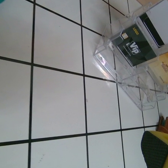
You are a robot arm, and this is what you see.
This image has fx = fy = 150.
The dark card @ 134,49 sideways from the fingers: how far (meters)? 0.133 meters right
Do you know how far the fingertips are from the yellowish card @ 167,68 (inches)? around 13.2 inches
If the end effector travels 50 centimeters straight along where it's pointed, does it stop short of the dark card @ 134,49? nope
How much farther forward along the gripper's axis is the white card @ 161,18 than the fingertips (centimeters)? around 24.2 centimeters
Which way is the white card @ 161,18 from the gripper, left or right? right
